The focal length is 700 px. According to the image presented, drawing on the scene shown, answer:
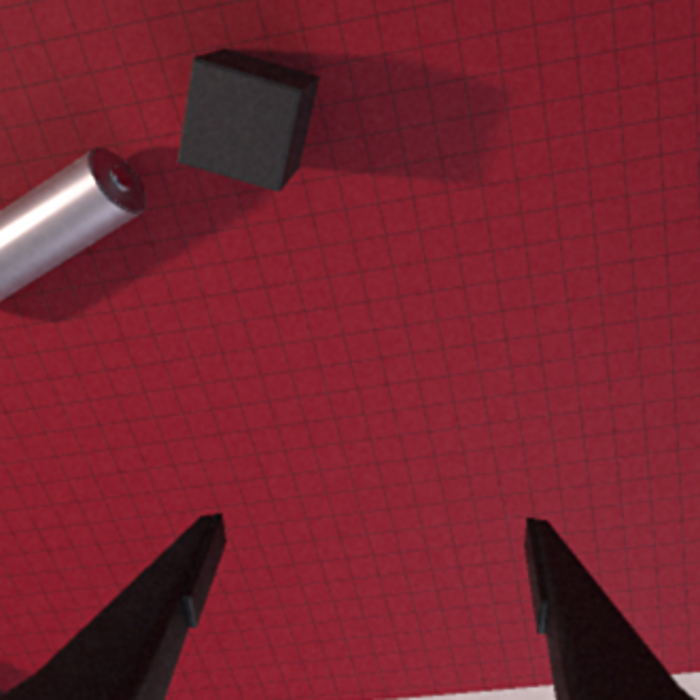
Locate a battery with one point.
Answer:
(24, 240)

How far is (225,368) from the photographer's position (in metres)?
0.207

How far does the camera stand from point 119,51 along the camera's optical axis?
16.8 centimetres

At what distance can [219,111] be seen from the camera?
0.148 meters

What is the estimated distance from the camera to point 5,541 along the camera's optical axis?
9.91 inches

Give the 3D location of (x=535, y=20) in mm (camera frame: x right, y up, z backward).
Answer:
(43, 76, -150)

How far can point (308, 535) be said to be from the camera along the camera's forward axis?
234 millimetres

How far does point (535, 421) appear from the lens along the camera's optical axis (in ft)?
0.664

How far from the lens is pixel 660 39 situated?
14.8 centimetres

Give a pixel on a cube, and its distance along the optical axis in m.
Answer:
(247,117), 0.148 m

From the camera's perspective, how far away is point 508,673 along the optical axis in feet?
0.832

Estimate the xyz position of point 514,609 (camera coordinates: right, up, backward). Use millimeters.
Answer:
(56, -86, -239)
